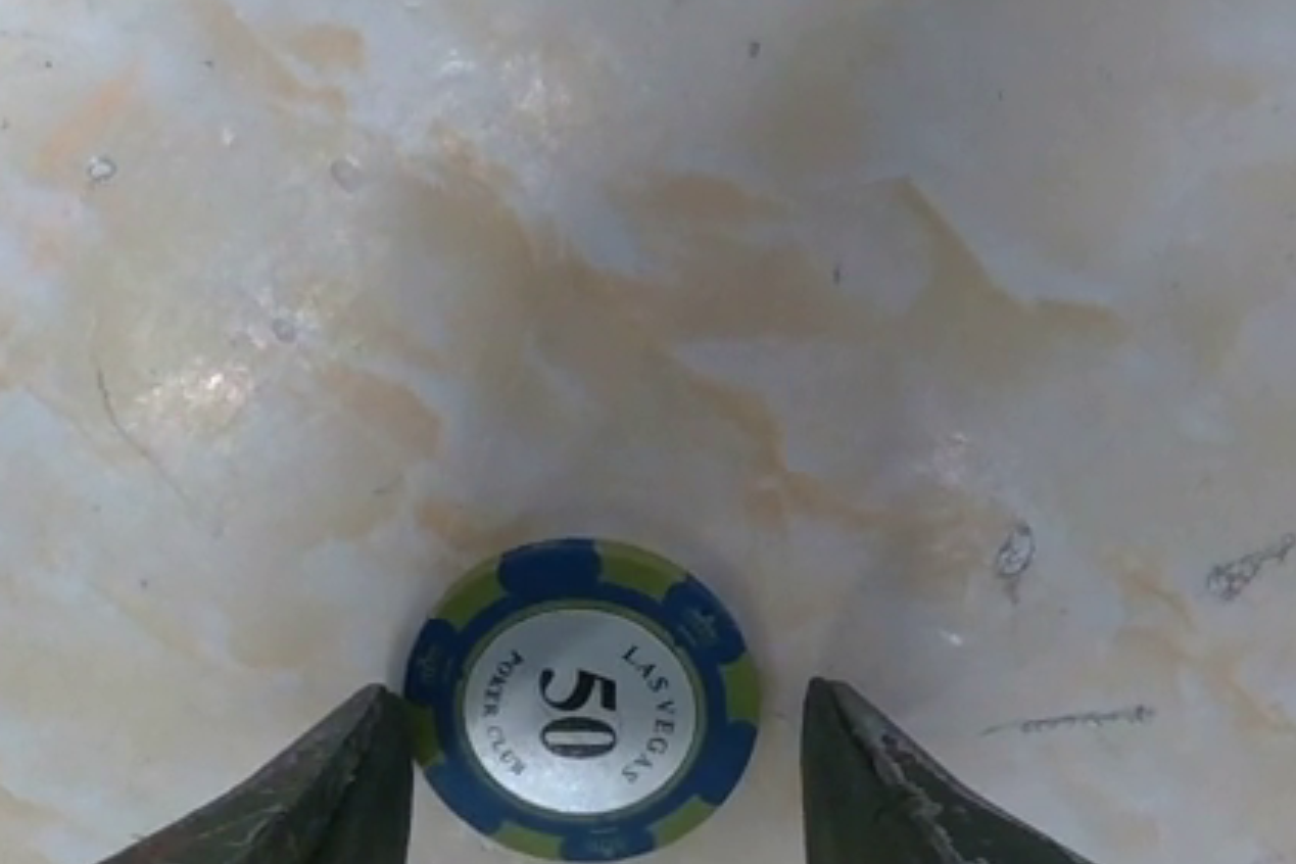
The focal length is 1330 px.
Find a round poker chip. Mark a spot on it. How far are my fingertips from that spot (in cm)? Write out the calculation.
Where the fingertips would meet: pixel (606, 713), depth ~ 14.9 cm
Round poker chip: pixel (580, 672), depth ~ 14.5 cm
Forward = object depth - fingertip depth = 14.5 - 14.9 = -0.4 cm
Right of the fingertips ~ -0.3 cm
Down from the fingertips ~ -0.5 cm
Distance = sqrt(forward**2 + right**2 + down**2) = sqrt((-0.4)**2 + (-0.3)**2 + (-0.5)**2) = 0.7 cm
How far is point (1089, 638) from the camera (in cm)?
14.7
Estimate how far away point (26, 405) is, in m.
0.14
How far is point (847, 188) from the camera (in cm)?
13.0
